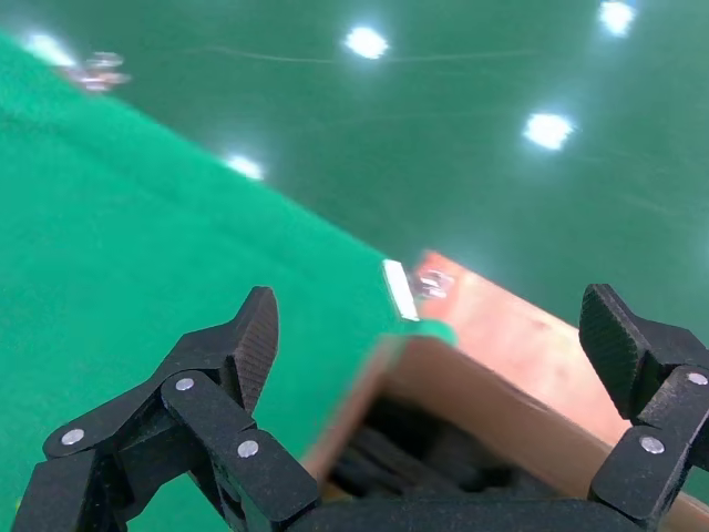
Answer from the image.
Input: What's the camera depth reading for the spot at pixel (279,428) (centimeters)? No need to be exact.
Output: 48 cm.
Input: Please tell me the depth of the spot at pixel (136,308) as seen from the camera. Answer in centimeters. No need to be exact.
Output: 52 cm.
Input: what is distance between the spot at pixel (21,274) and the spot at pixel (279,428)
Answer in centimeters. No need to be exact.
Output: 32 cm.
Input: How far into the scene is the spot at pixel (493,293), counting from the camera (centimeters)? No need to be exact.
Output: 52 cm.
Input: Is the spot at pixel (279,82) further away from the camera than the spot at pixel (21,274)? (yes/no)
Output: Yes.
Input: Depth reading at the spot at pixel (17,165) (centimeters)? No need to be exact.
Output: 59 cm.
